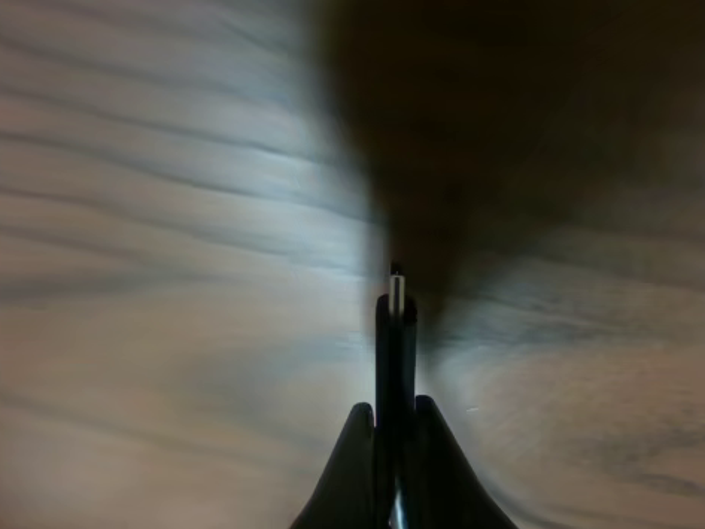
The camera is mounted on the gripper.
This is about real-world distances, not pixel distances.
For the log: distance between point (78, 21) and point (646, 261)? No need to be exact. around 89 mm
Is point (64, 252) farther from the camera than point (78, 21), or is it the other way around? point (64, 252)
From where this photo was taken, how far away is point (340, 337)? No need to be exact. around 99 mm
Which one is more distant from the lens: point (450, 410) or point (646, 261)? point (450, 410)
